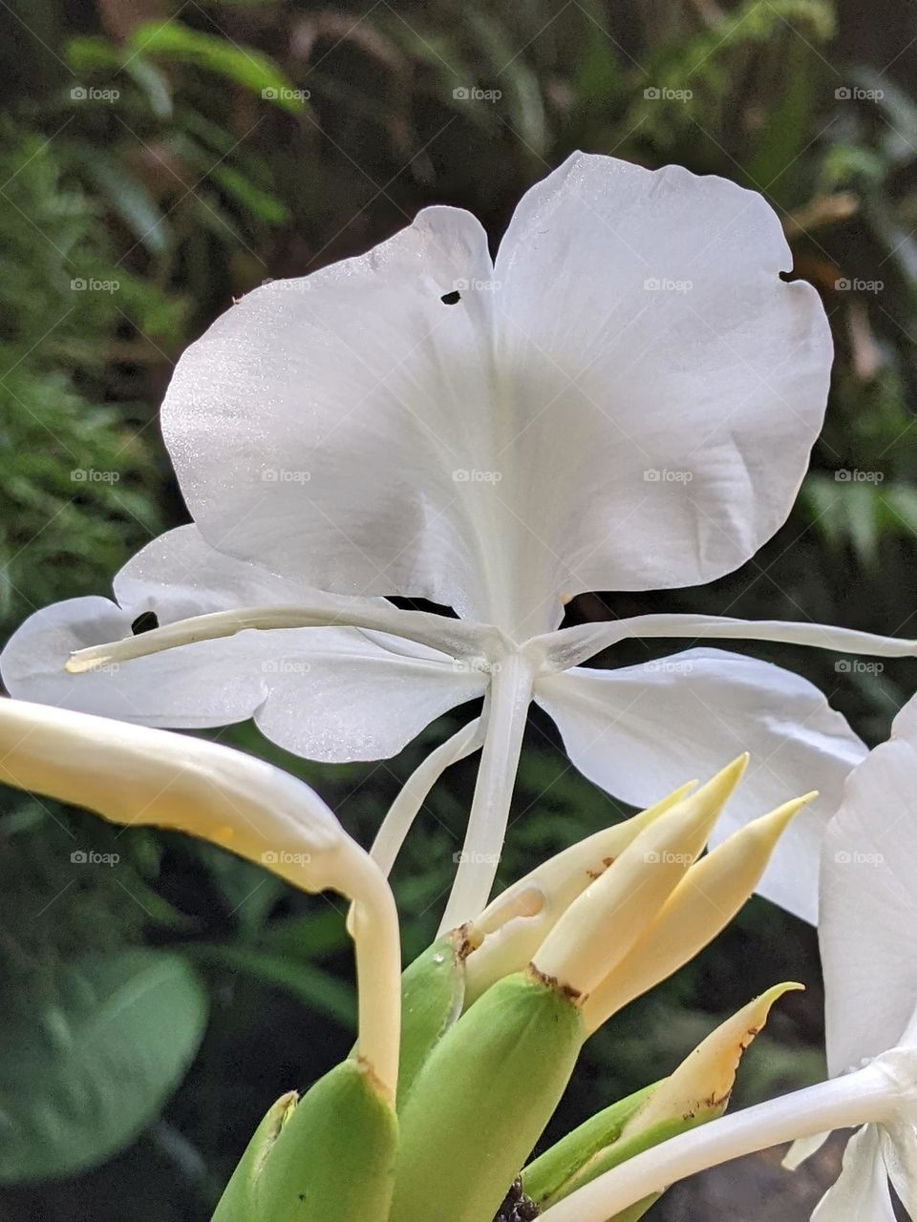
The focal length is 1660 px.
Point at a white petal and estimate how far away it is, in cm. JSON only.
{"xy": [515, 400], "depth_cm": 15.3}
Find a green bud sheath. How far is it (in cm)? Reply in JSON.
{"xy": [429, 1004], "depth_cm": 13.9}
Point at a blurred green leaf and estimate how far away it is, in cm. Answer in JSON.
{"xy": [218, 60], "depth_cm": 32.1}
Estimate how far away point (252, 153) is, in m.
0.329
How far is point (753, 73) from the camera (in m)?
0.351
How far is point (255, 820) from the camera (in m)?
0.119
